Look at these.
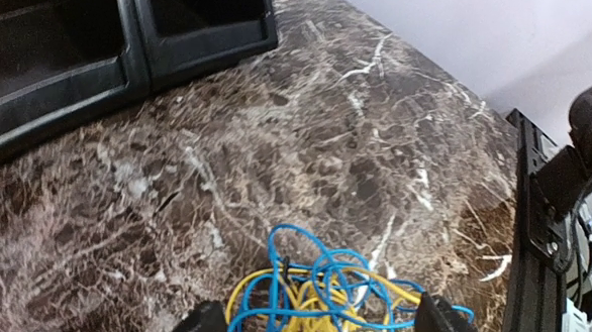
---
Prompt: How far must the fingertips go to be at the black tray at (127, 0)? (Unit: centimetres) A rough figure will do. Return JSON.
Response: {"result_cm": 18}

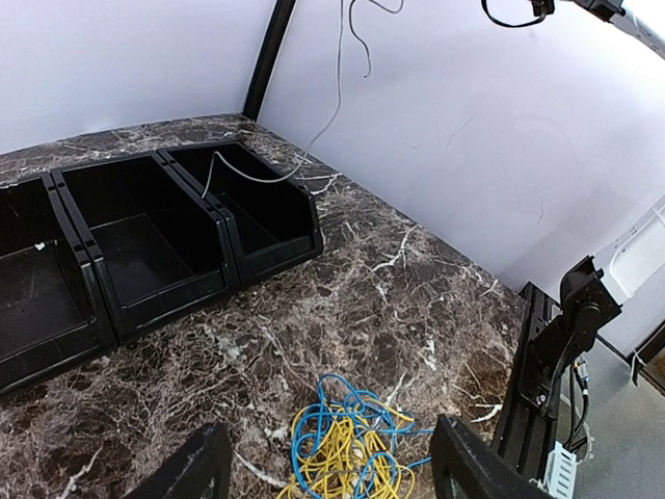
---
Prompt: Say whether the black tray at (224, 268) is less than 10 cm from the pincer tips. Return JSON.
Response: {"result": false}

